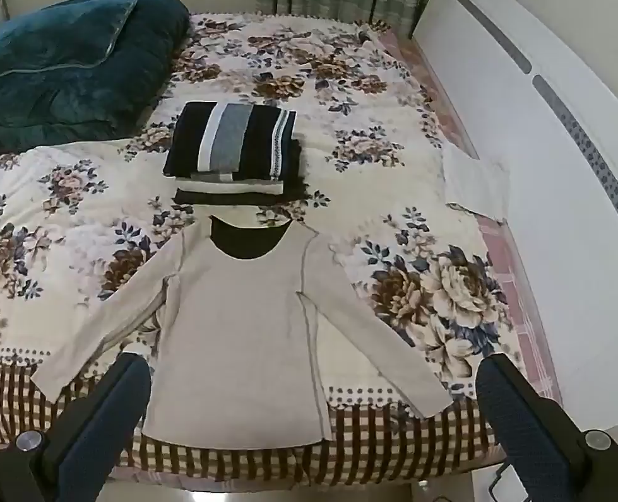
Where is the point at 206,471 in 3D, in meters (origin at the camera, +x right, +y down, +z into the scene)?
(-0.159, 0.341, 0.518)

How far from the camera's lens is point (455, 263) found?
75.4 cm

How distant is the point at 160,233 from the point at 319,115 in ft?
1.694

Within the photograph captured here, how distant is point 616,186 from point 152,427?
964 mm

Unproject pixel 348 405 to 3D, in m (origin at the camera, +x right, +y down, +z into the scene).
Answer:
(0.062, 0.248, 0.588)

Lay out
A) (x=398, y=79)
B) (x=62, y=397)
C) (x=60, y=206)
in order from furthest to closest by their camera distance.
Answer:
1. (x=398, y=79)
2. (x=60, y=206)
3. (x=62, y=397)

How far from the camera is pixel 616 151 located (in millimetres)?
594

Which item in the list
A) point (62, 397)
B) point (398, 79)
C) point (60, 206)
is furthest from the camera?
point (398, 79)

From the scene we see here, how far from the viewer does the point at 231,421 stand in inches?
22.09

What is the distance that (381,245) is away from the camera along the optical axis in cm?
76.2

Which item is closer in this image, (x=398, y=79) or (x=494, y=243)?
(x=494, y=243)

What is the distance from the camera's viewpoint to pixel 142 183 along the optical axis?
0.803m

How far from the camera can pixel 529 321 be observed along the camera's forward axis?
27.26 inches

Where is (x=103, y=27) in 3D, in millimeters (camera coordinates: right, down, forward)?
(-580, -625, 847)

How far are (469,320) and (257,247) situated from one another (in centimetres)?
42.6

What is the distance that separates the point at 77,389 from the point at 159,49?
87.8cm

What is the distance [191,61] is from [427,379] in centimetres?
112.1

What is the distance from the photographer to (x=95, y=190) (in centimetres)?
78.5

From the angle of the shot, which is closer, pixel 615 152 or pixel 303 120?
pixel 615 152

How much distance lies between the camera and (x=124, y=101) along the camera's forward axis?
0.844 meters

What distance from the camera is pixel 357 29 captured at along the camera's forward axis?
1335 millimetres

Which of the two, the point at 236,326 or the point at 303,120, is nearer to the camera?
the point at 236,326

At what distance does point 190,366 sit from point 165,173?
42.3cm
